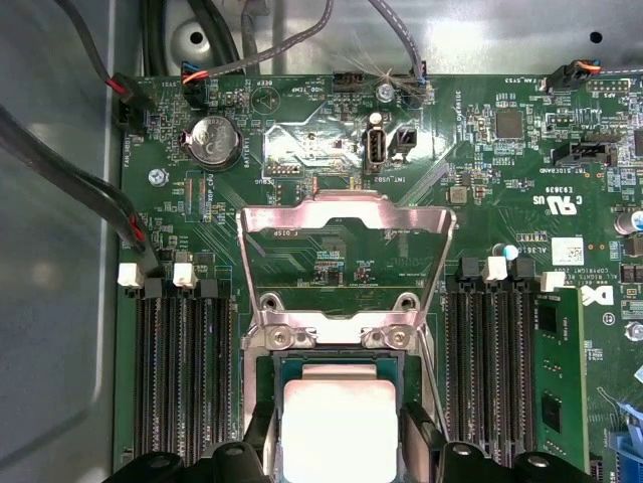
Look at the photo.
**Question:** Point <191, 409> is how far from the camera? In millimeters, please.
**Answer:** 156mm.

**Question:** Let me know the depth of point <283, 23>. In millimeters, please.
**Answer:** 184mm.

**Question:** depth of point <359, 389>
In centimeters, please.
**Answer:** 15.1cm.

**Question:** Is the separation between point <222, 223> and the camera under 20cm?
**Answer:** Yep.

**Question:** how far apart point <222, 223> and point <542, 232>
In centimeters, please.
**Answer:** 13.2cm.

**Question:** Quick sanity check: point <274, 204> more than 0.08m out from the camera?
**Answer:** Yep.

